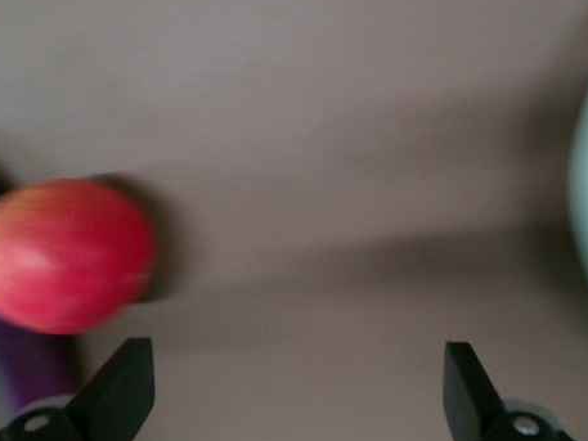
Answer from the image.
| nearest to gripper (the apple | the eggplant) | The apple. |
